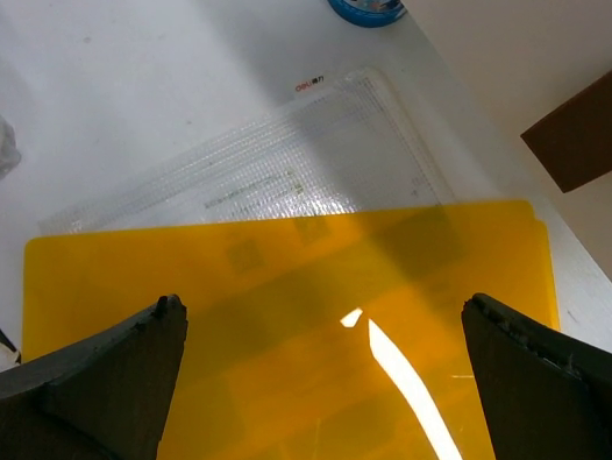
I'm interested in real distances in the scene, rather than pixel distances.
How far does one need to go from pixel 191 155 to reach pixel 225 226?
0.167ft

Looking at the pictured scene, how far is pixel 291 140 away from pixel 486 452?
230 mm

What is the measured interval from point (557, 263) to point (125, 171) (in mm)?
287

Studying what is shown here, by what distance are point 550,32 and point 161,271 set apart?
237mm

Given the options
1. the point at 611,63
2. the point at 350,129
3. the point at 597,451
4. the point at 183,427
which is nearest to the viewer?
the point at 597,451

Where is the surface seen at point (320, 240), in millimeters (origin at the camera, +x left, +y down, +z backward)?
(-8, 6, -285)

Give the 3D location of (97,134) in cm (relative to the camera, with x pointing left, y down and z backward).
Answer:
(13.2, -6.0, -29.1)

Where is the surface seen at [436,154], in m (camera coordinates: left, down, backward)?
(-0.086, -0.051, -0.302)

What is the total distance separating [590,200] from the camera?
12.8 cm

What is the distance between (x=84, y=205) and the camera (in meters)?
0.283

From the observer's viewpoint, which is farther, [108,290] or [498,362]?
[108,290]

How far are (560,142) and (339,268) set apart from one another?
0.185 m

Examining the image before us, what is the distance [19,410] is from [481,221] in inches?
10.81

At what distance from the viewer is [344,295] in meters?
0.281

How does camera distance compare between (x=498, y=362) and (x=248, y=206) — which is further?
(x=248, y=206)

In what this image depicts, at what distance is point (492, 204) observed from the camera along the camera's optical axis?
0.969 feet

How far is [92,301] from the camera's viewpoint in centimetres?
27.3

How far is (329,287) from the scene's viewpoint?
0.281 metres

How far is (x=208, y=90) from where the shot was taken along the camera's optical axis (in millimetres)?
299

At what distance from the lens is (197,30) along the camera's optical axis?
1.000 ft

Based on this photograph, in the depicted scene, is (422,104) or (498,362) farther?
(422,104)

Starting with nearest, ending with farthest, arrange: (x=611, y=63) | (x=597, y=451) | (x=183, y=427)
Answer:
(x=597, y=451) < (x=611, y=63) < (x=183, y=427)

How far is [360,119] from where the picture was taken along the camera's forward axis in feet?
0.985
